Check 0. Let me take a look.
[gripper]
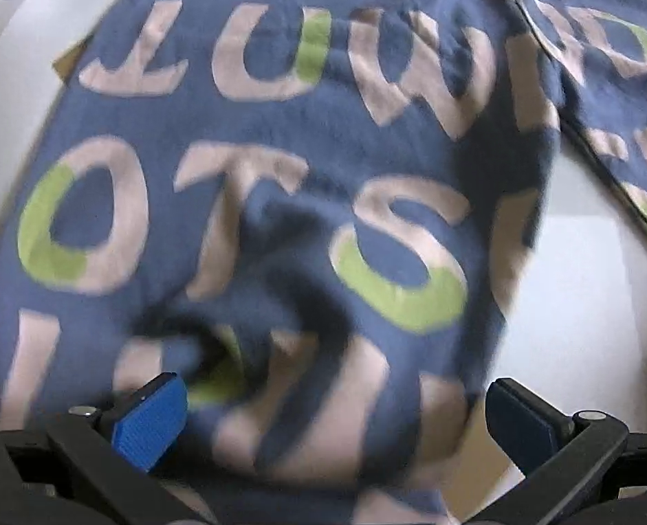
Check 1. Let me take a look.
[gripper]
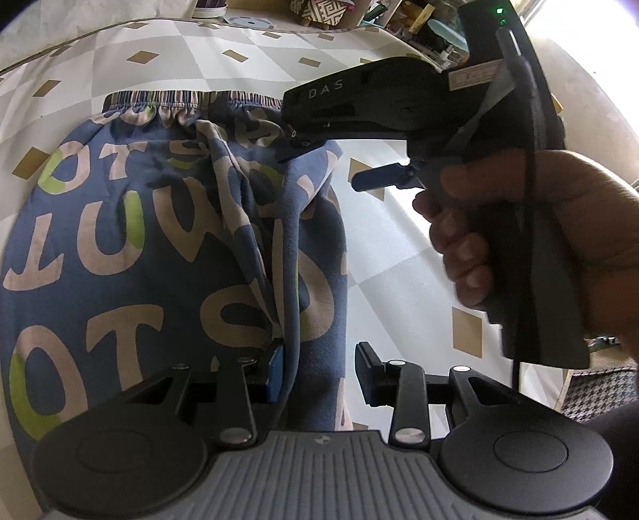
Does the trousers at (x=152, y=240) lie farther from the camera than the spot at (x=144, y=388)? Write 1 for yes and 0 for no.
1

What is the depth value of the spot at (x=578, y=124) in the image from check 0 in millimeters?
About 214 mm

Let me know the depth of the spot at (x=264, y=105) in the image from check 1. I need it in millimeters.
About 294 mm

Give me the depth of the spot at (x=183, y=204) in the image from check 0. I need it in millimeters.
About 202 mm

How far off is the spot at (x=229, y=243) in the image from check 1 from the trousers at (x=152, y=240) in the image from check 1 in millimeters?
About 56 mm

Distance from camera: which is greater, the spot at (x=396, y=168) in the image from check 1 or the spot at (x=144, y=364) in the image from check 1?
The spot at (x=396, y=168) in the image from check 1

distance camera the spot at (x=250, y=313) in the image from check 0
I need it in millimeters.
About 168 mm

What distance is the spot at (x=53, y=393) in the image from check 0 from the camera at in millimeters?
About 172 mm

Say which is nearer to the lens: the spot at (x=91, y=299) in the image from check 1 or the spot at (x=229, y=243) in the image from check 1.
The spot at (x=91, y=299) in the image from check 1

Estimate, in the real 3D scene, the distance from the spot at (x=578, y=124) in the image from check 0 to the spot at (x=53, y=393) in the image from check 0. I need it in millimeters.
About 256 mm

